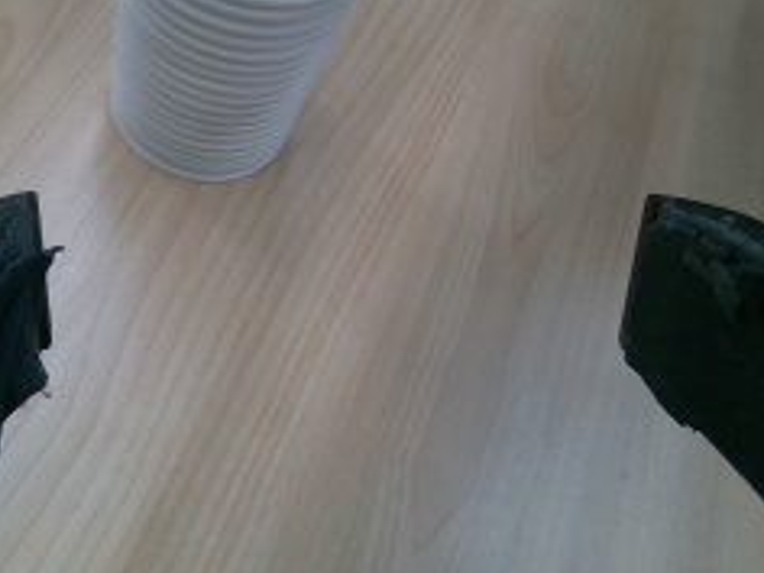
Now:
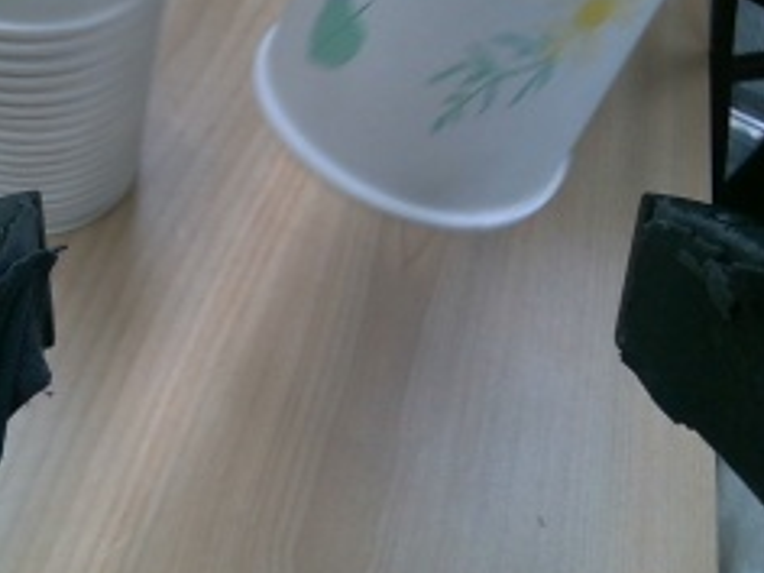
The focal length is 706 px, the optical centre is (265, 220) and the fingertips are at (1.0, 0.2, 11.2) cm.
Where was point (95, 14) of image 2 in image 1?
out of view
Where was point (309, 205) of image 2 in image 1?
[433, 179]
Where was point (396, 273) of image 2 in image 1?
[507, 246]
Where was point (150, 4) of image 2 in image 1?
out of view
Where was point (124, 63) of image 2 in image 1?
[320, 36]
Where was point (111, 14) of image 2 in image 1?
out of view
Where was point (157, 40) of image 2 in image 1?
[343, 20]
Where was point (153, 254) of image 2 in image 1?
[301, 206]
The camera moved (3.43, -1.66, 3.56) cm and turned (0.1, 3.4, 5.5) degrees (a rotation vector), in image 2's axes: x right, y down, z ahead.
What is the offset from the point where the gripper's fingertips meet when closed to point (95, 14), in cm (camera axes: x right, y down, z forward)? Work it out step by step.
In image 1: out of view, so can't triangulate
Estimated depth ≈ 15.4 cm
Right of the camera = (x − centre x) × depth / focal length = (95 − 265) × 15.4 / 706 = -3.7 cm
Down from the camera = (y − centre y) × depth / focal length = (14 − 220) × 15.4 / 706 = -4.5 cm
From the fingertips = (right, down, depth) − fingertips = (-3.7, -4.5, 15.4) − (1.0, 0.2, 11.2) = (-4.7, -4.7, 4.2) cm
Between the fingers? no
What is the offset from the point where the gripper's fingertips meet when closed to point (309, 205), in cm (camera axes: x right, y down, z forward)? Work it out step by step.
In image 1: (433, 179)
Lens distortion: small
Corrected for the turn = (433, 179) rotated by (-0.1, -3.4, -5.5) degrees = (385, 167)
Parallax in x = 385 − 309 = 76 px
Pixels from centre = 385 − 265 = 120 px
Depth = (focal length × move right − pixels from centre × move ahead) / parallax = (706 × 3.43 − 120 × 3.56) / 76 = (2421.58 − 427.2) / 76 = 1994.38 / 76 = 26.2 cm
Right of the camera = (x − centre x) × depth / focal length = (309 − 265) × 26.2 / 706 = 1.6 cm
Down from the camera = (y − centre y) × depth / focal length = (205 − 220) × 26.2 / 706 = -0.6 cm
From the fingertips = (right, down, depth) − fingertips = (1.6, -0.6, 26.2) − (1.0, 0.2, 11.2) = (0.6, -0.8, 15.0) cm
Between the fingers? no
